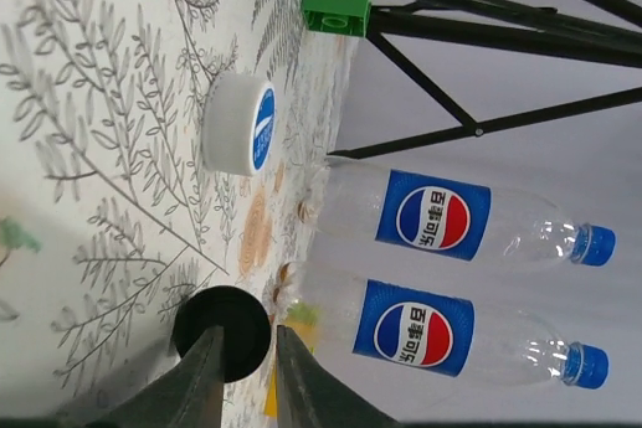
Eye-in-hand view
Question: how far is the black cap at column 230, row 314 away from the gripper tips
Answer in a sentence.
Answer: The fingertips are 1.0 cm from the black cap at column 230, row 314.

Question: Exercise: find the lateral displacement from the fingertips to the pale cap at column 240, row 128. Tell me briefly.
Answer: Should be 0.3 cm to the left.

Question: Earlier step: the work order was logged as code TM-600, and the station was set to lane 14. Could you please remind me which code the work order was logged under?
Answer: The work order was logged under code TM-600.

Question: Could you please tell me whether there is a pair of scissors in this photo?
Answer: No, there is no pair of scissors in view.

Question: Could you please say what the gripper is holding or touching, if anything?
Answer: The gripper's fingers are right by the black round object, but I can't tell from this view whether they are touching it.

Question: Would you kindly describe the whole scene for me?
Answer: The view appears turned sideways and shows a pale surface with a printed leaf pattern. Two clear plastic bottles with blue labels and blue caps stand near a black metal frame and a green block. Closer to the camera are a white round object with a blue and white top and a black round object, with dark gripper fingers at the bottom edge.

